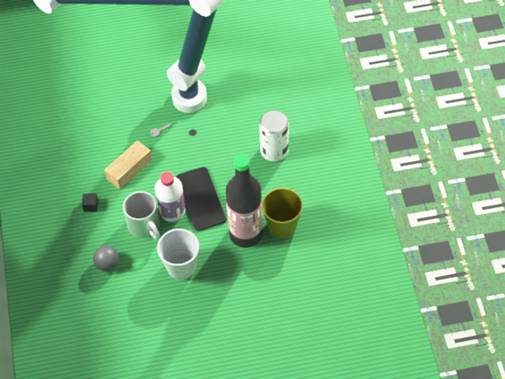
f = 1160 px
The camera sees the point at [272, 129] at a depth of 262 centimetres.
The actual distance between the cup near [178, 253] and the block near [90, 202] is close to 24 centimetres.
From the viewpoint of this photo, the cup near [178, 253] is 259 centimetres away.
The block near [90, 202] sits 264 centimetres from the camera.
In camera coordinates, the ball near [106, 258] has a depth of 254 centimetres.
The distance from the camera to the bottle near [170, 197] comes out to 256 centimetres.
